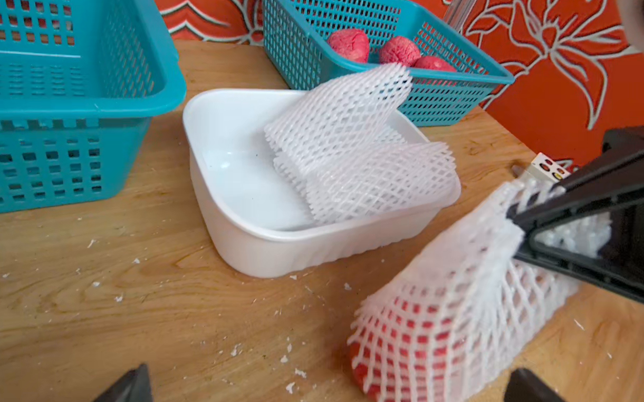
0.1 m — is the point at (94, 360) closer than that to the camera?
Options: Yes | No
No

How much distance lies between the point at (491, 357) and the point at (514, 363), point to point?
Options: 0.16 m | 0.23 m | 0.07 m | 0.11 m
0.16 m

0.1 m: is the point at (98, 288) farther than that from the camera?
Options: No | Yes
Yes

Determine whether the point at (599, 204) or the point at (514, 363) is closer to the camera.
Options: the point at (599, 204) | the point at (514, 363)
the point at (599, 204)

